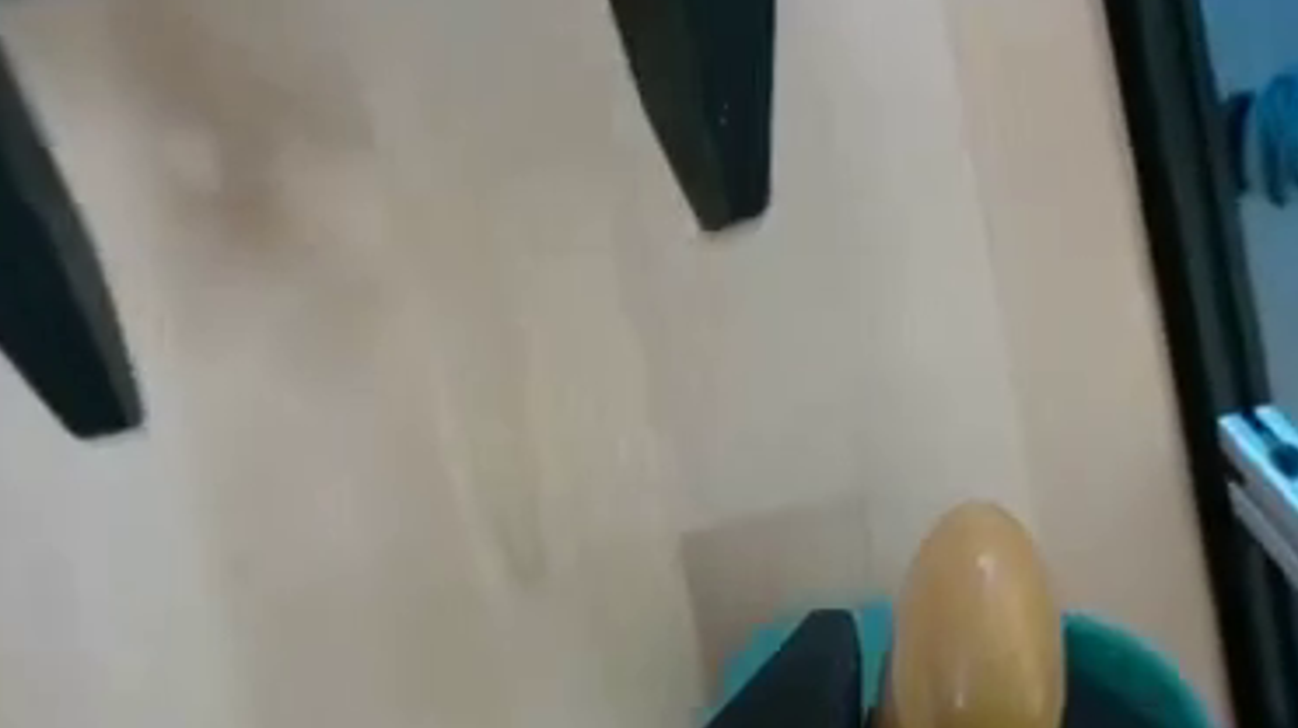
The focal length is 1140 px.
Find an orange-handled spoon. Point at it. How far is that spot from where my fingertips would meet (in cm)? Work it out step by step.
Where the fingertips would meet: pixel (896, 650), depth ≈ 11.0 cm
Orange-handled spoon: pixel (967, 680), depth ≈ 7.5 cm
Ahead = object depth - fingertip depth = 7.5 - 11.0 = -3.5 cm
Right of the fingertips ≈ 0.2 cm
Down from the fingertips ≈ -0.4 cm
Distance = sqrt(ahead^2 + right^2 + down^2) = sqrt((-3.5)^2 + 0.2^2 + (-0.4)^2) = 3.5 cm
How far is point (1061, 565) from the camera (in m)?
0.318
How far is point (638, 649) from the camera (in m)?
0.275
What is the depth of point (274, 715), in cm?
24.7
